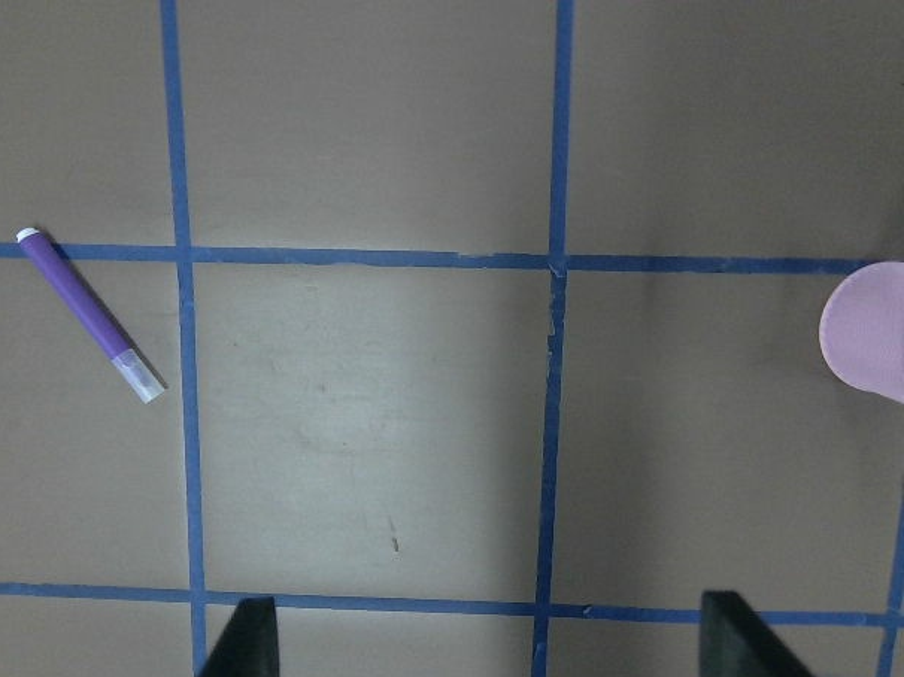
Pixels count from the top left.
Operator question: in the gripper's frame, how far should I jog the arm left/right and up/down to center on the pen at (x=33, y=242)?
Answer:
10.5 inches to the left, 4.0 inches up.
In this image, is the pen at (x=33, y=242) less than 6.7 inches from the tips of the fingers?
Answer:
No.
